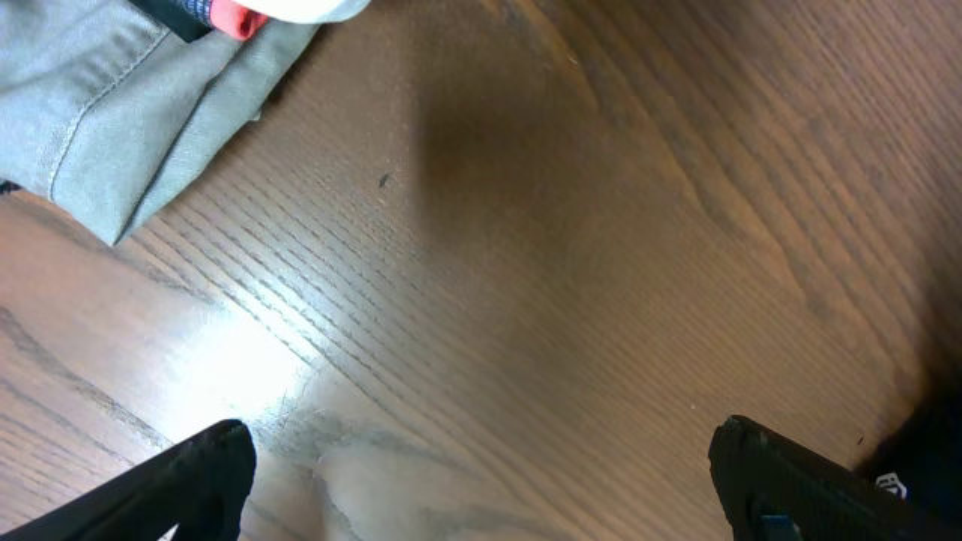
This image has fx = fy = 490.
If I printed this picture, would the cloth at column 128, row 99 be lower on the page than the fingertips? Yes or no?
no
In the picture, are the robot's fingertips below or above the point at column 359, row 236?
below
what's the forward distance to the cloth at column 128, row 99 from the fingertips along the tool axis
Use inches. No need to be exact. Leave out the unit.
4
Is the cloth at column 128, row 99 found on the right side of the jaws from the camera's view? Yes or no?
no
